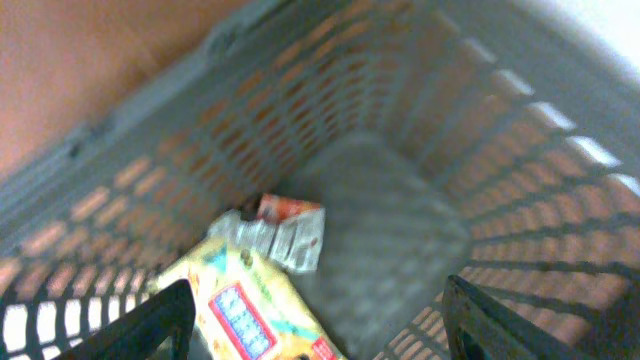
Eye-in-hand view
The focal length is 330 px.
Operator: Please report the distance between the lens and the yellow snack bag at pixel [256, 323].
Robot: 35.7 centimeters
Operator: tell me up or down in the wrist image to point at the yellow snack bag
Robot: down
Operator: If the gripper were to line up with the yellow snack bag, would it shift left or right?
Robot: left
